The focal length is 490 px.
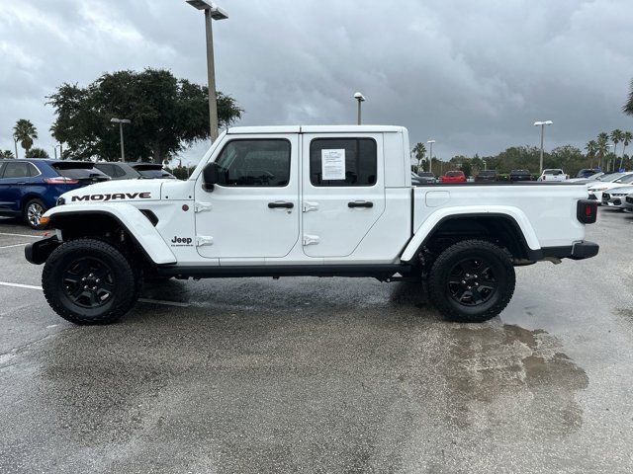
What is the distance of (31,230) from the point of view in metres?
11.9

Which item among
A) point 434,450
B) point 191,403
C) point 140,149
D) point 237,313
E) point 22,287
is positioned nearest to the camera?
point 434,450

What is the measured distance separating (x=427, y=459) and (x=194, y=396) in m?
1.68

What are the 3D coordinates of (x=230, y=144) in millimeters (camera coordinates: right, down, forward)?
(-843, -911, 4809)

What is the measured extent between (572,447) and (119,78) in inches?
1600

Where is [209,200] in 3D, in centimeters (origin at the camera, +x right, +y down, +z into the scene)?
(-105, -35, 476)

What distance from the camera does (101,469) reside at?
2650 mm

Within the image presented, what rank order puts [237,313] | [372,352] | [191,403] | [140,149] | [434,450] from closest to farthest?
[434,450] → [191,403] → [372,352] → [237,313] → [140,149]

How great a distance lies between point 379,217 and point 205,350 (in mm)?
2048

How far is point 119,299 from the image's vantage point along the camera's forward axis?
191 inches

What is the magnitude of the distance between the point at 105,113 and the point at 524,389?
3881 centimetres

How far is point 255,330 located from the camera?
4.81 meters

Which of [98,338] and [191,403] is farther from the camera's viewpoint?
[98,338]

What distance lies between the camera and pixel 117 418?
3195 millimetres

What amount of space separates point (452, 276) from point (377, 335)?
999 millimetres

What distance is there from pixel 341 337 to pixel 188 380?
1513 millimetres

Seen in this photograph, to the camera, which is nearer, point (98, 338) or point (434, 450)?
point (434, 450)

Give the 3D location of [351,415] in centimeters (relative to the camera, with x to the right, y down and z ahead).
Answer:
(23, 117, 320)

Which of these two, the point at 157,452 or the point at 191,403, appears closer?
the point at 157,452

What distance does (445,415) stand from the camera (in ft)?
10.5

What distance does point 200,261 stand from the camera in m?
4.85

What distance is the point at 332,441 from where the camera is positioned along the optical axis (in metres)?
2.90

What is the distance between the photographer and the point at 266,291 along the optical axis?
6.25 metres
